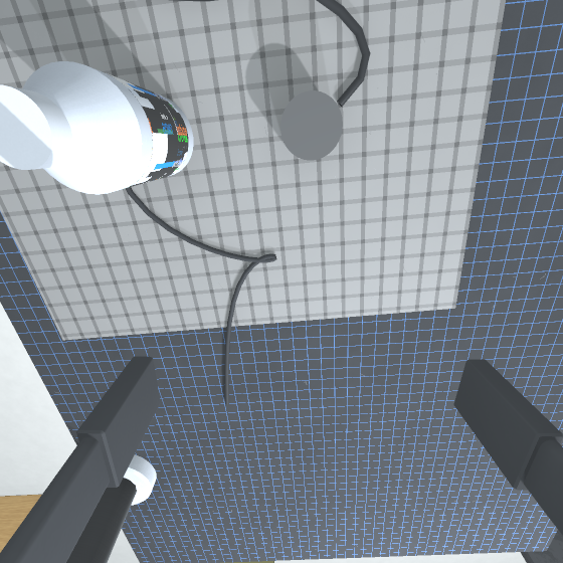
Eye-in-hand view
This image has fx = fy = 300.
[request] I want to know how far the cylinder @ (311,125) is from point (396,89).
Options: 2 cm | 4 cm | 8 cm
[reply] 8 cm
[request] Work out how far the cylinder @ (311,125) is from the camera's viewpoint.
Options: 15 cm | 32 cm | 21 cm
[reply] 21 cm
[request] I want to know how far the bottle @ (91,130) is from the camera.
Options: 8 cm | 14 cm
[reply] 14 cm
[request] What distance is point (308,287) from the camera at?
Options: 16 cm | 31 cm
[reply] 31 cm
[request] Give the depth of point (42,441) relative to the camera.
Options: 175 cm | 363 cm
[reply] 175 cm
